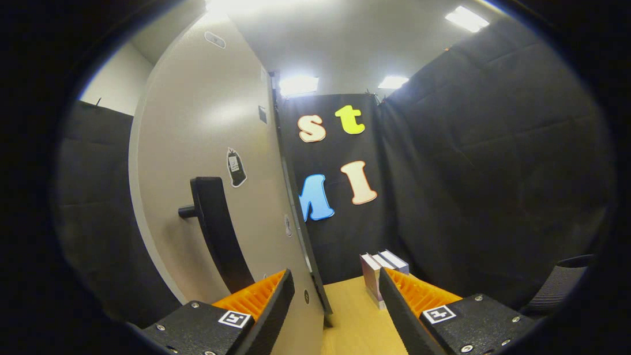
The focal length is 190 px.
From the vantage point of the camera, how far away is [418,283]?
0.304 feet

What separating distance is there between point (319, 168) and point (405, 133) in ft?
2.121

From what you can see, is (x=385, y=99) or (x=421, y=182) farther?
(x=385, y=99)

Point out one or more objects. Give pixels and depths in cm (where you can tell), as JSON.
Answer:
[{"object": "black cloth wall", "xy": [481, 167], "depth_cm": 57.9}, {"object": "cabinet door", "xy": [210, 167]}, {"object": "chair", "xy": [562, 282]}, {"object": "dark bar handle", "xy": [216, 230]}, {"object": "small dark sticker", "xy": [236, 167]}]

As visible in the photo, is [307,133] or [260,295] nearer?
[260,295]

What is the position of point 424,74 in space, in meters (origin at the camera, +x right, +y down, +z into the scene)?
(0.616, -0.732, 0.828)

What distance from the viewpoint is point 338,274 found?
1.101 m

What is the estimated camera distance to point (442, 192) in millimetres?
835

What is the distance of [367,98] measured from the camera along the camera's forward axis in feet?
4.815

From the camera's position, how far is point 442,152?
826 millimetres

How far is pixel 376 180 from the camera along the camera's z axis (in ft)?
4.118

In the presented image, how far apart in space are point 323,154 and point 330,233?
614 mm

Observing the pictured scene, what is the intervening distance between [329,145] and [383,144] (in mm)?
398

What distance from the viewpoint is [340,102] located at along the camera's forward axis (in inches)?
56.83

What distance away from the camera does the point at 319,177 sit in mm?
1271

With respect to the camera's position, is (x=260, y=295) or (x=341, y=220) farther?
(x=341, y=220)

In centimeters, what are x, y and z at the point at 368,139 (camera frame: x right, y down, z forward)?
(38.6, -32.9, 134.7)

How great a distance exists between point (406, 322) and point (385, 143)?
1.382 meters
